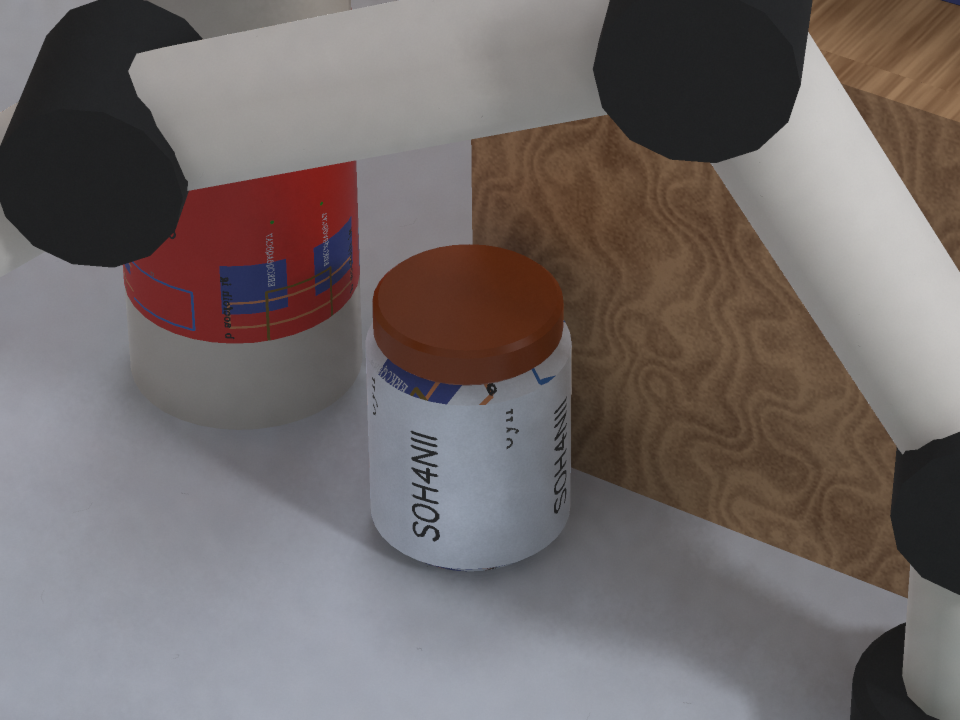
the spot at pixel [61, 97] distance to camera:
1.25 m
the jar at [469, 407] distance to camera:
1.38 m
the spot at pixel [563, 384] distance to camera:
1.40 m
the spot at pixel [481, 360] distance to camera:
1.37 m
